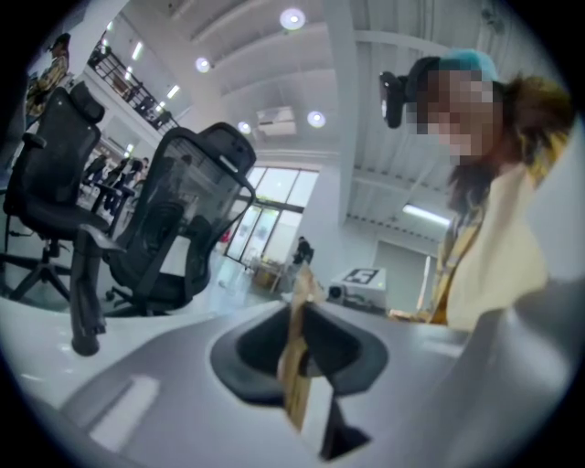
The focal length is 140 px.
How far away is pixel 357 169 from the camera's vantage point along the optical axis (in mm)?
2152

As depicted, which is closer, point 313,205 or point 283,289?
point 283,289

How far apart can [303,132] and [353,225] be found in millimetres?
3679

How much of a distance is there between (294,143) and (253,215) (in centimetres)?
326.4

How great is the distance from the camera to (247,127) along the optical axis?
14.765 ft

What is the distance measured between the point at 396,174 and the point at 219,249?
5.145 meters

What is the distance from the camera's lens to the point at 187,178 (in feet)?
1.445

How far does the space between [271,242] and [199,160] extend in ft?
13.519

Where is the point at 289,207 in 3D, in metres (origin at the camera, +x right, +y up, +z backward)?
(-0.148, 0.951, -4.735)

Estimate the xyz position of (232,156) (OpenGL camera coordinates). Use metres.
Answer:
(-0.254, 0.325, -0.503)

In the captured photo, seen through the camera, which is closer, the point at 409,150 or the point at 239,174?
the point at 239,174

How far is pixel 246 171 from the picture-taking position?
611 millimetres

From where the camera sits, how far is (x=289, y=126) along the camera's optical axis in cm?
414.5

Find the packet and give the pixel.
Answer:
(297,366)

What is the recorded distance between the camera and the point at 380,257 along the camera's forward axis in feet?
11.474

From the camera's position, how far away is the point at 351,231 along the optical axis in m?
3.849

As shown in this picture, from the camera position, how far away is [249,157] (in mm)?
587

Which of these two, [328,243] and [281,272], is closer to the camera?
[281,272]
